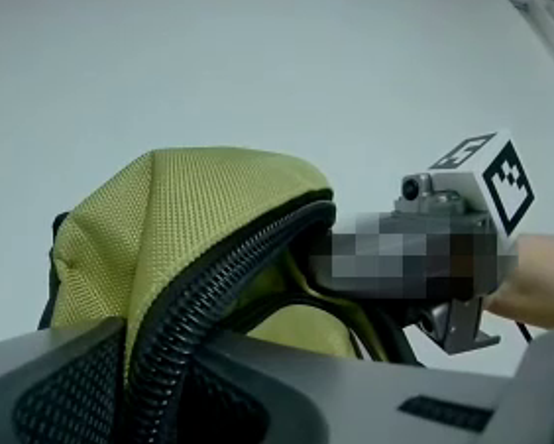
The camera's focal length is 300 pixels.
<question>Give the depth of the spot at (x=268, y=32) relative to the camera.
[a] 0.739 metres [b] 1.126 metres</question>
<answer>a</answer>
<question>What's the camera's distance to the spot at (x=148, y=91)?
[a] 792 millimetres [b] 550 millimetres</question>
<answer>b</answer>
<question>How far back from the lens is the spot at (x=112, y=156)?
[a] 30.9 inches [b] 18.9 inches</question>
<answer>b</answer>
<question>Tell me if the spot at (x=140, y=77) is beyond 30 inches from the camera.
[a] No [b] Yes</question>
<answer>a</answer>
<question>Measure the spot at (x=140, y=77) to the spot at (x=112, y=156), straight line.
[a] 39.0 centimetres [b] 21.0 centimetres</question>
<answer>b</answer>
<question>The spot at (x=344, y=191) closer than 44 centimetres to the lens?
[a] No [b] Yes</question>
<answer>a</answer>
